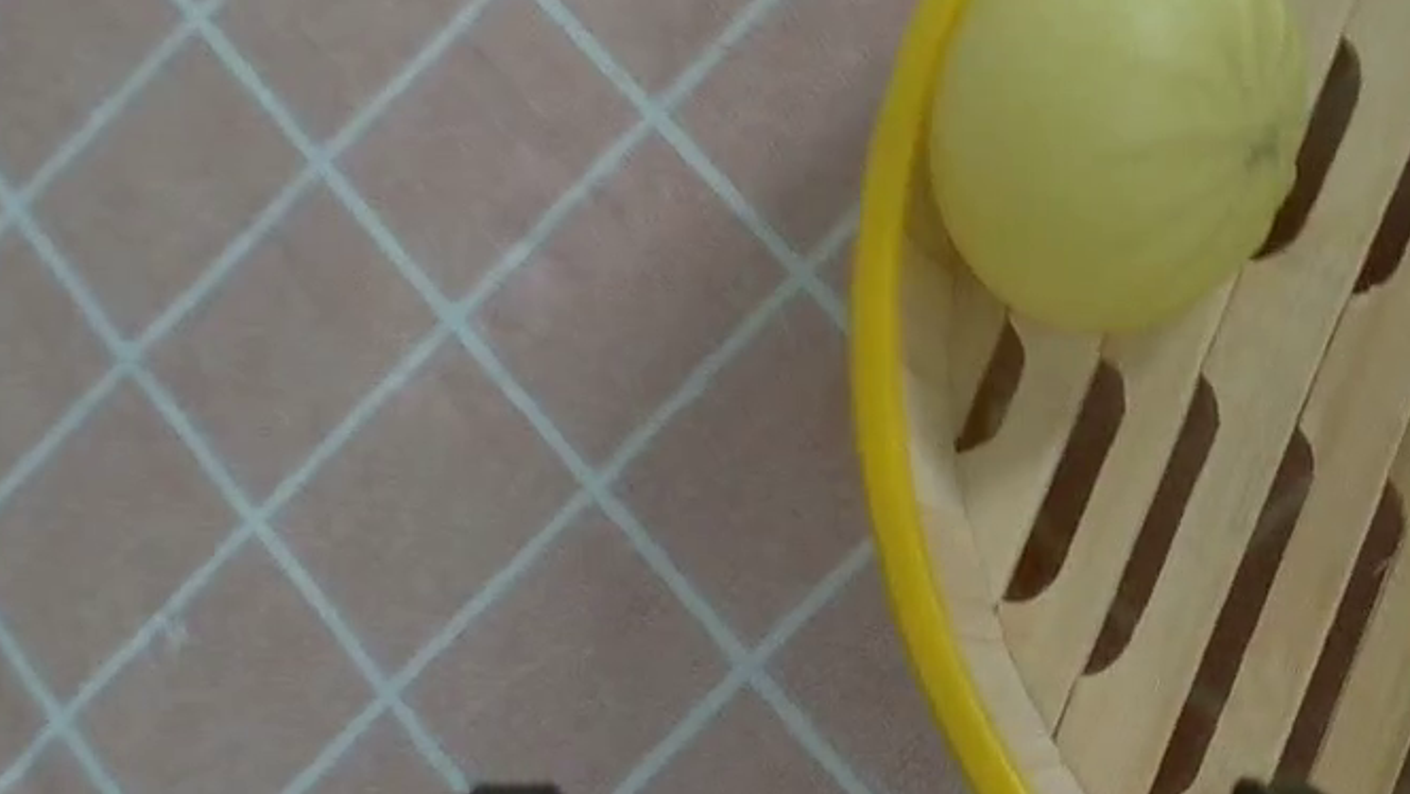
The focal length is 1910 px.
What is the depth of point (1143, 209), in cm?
23.2
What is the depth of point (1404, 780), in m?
0.249
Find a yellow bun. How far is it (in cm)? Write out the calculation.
Location: (1115, 111)
Edge pixels: (940, 74), (1296, 157)
Size in pixels = √((1296 - 940)² + (157 - 74)²) = 366 px
Actual size ≈ 4.8 cm
Distance = focal length × actual size / size in pixels = 1910 × 4.8 / 366 = 25.0 cm
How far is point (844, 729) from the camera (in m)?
0.292
